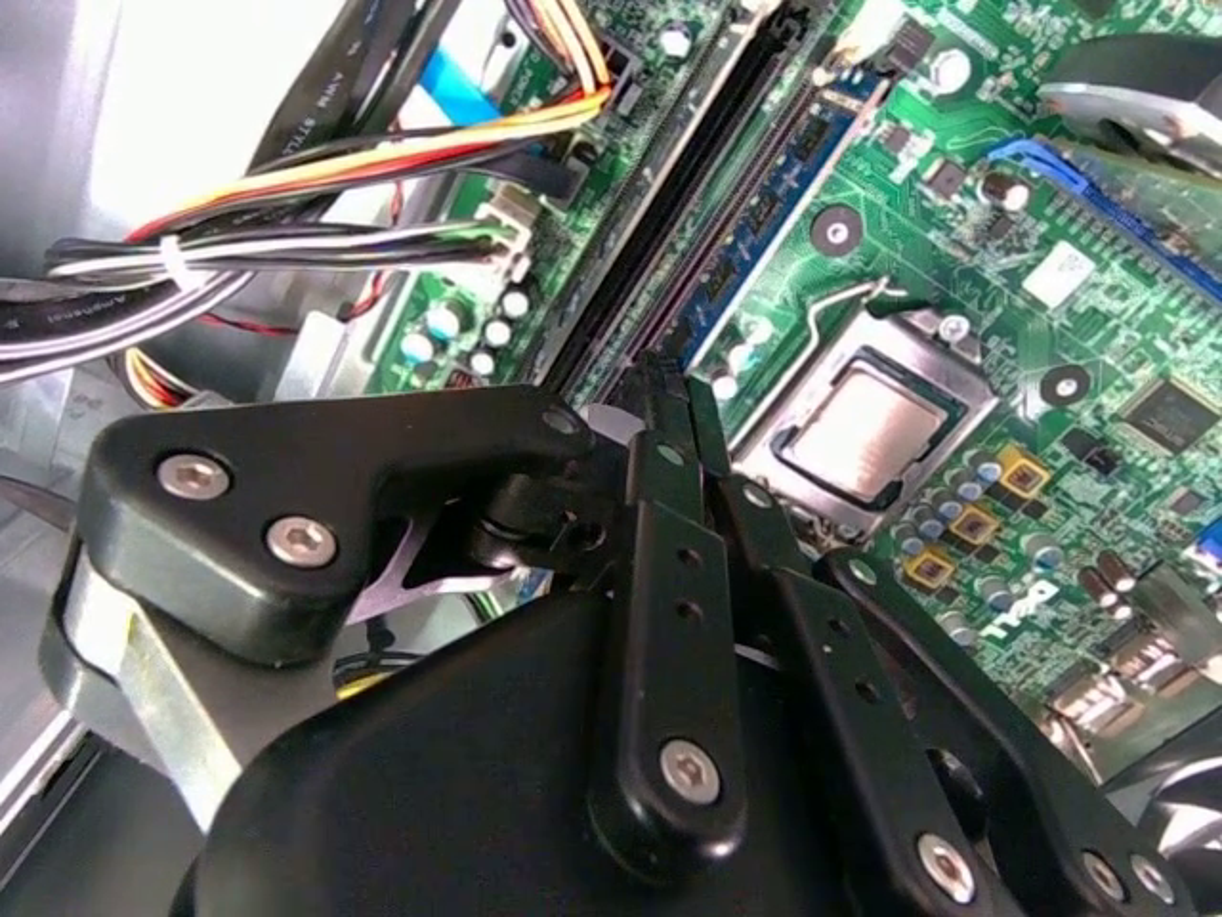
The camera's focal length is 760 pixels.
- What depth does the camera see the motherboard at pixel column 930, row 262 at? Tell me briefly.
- The depth of the motherboard at pixel column 930, row 262 is 17.9 cm.
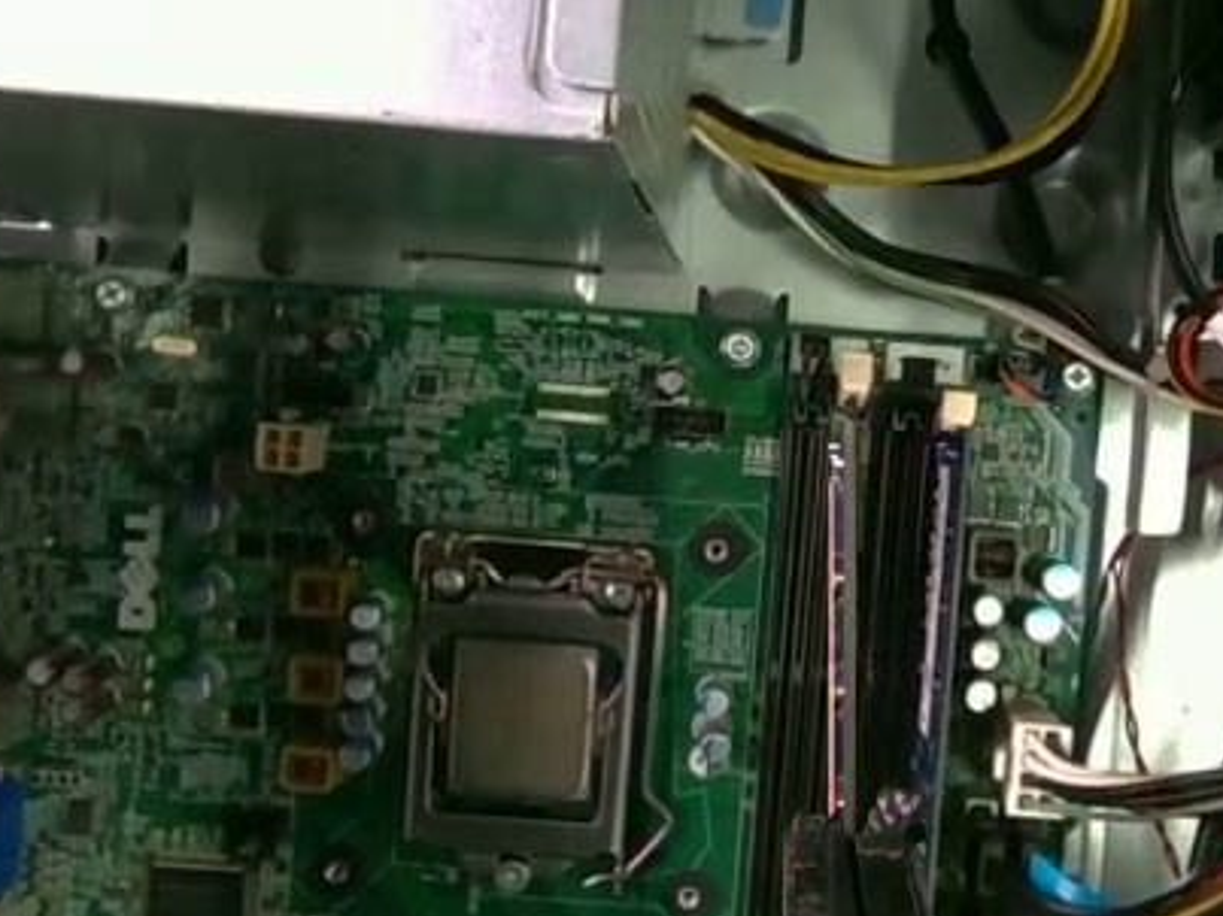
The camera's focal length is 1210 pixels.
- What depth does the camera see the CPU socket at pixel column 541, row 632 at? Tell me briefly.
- The depth of the CPU socket at pixel column 541, row 632 is 25.1 cm.
